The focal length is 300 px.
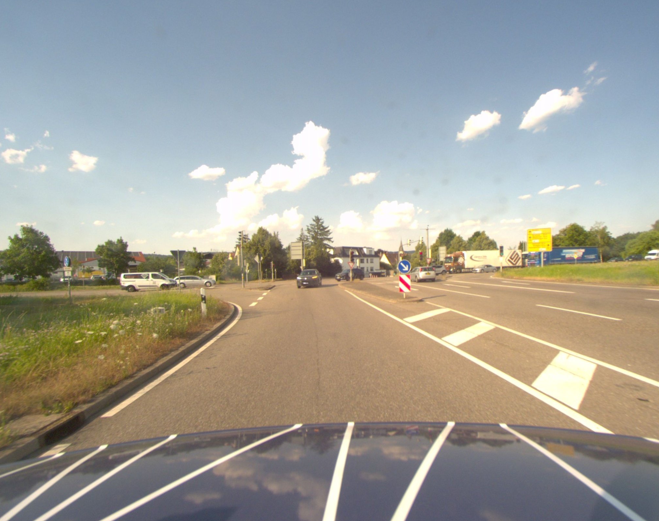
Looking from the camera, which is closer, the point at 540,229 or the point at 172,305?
the point at 172,305

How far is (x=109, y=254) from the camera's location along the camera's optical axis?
53.4m

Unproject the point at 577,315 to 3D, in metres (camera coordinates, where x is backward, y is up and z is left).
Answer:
(-8.07, -1.60, -7.30)

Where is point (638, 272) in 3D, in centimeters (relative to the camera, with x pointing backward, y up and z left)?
(-1627, -69, -1848)

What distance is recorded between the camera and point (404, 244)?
50.5 metres

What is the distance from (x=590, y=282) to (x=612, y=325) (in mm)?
12672

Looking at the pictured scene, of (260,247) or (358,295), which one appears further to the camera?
(260,247)

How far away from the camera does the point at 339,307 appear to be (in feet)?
41.9

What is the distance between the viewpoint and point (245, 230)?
3509cm

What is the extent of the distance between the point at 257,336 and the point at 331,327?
200 cm

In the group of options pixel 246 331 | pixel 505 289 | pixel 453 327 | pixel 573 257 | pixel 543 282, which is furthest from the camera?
pixel 573 257

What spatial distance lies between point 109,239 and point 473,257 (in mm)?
64271

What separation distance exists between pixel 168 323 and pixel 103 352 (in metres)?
3.07

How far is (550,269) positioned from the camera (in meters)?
26.1

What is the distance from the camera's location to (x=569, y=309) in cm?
906

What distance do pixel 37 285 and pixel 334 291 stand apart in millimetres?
45284

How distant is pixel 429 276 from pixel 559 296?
1413 cm

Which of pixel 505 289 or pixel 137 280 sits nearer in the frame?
pixel 505 289

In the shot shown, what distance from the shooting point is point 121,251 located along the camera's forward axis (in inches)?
2151

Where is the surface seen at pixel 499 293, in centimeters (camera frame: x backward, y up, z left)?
(-1486, -173, -900)

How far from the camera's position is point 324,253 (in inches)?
3157

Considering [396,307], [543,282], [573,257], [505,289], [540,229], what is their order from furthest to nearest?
[573,257]
[540,229]
[543,282]
[505,289]
[396,307]

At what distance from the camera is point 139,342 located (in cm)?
613
